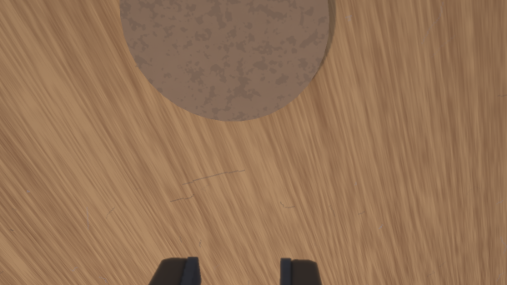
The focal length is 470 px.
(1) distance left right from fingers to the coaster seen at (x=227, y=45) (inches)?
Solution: 0.7 in to the left.
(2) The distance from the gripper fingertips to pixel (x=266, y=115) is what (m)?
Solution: Close to 0.140 m.
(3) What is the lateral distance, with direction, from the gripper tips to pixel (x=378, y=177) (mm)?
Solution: Should be 61 mm to the right.
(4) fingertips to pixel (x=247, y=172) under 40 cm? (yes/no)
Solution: Yes.
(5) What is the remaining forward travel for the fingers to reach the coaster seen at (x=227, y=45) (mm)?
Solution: About 137 mm.
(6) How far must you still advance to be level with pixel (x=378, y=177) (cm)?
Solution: Estimated 14.1 cm.
